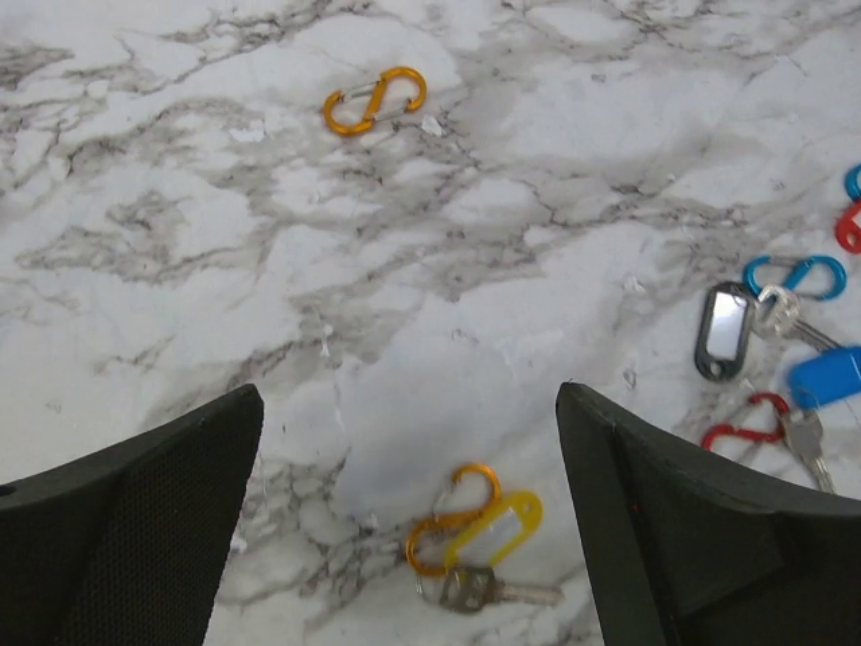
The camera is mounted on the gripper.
the yellow-tagged key span across	2.0 centimetres
est. length of the yellow-tagged key	4.1 centimetres
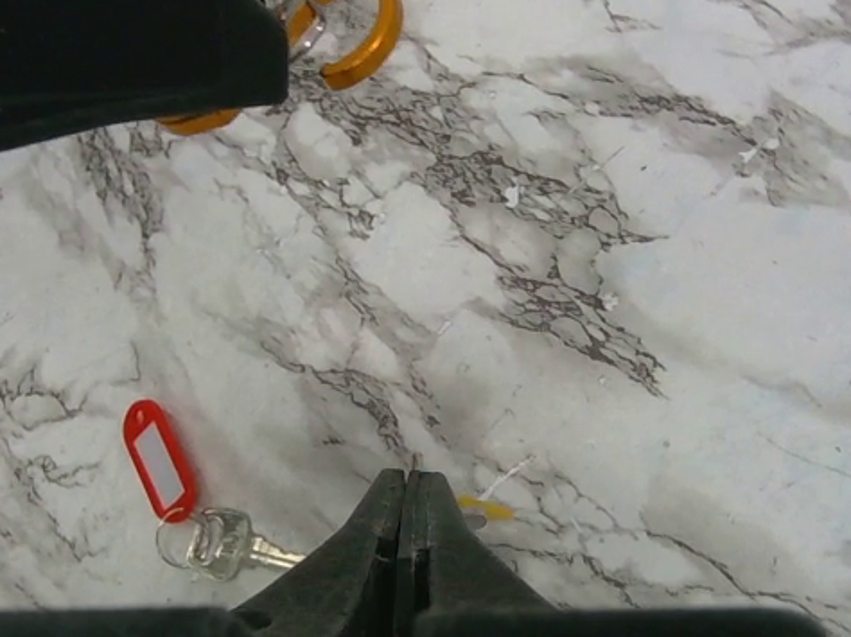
est. length of the red-tagged key	4.8 centimetres
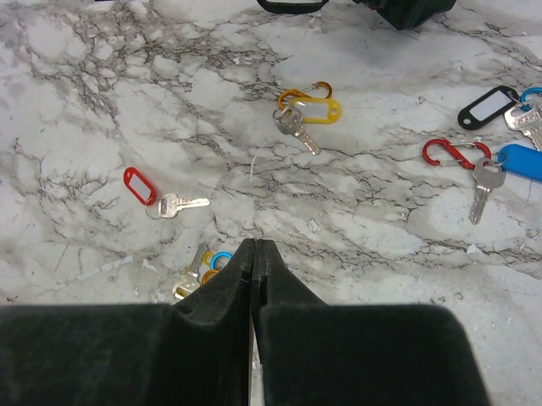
est. length of the black tag seen at (500,99)	4.9 centimetres
